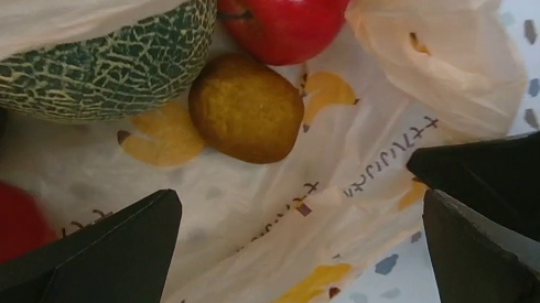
> A cursor meant for the red fruit at (283, 24) was placed on the green netted melon by mistake. Which direction, as seen in this photo, corrects it: right or left?
1: left 2: right
2
> Would it be false to say the green netted melon is to the right of the red fruit at (283, 24) from the camera's view?
1: no 2: yes
2
> Were the photo printed and hung upside down on a wall, which of the green netted melon or the red fruit at (283, 24) would be seen nearer the ceiling?
1: the green netted melon 2: the red fruit
1
